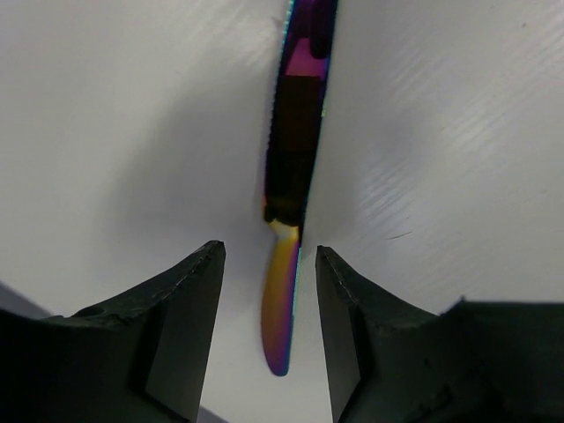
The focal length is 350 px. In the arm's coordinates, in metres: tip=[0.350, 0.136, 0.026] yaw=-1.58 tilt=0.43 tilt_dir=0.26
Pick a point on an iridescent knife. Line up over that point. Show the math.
Iridescent knife: at (308, 35)
Spot straight below the gripper: (272, 238)
Offset right in the image ≈ 0.014 m
Offset up in the image ≈ 0.084 m
Image right, in the arm's axes = (cos(yaw), sin(yaw)) = (cos(-1.58), sin(-1.58)) = (-0.009, -1.000)
Image up, in the arm's axes = (-sin(yaw), cos(yaw)) = (1.000, -0.009)
Move = offset right × image right + offset up × image up = 0.014 × (-0.009, -1.000) + 0.084 × (1.000, -0.009) = (0.084, -0.015) m
Goal = tip + move = (0.350, 0.136) + (0.084, -0.015) = (0.434, 0.121) m
Length of the move = √(0.084² + (-0.015)²) = 0.085 m
Lined up already (within 0.02 m)? 0.085 ≥ 0.02, so no
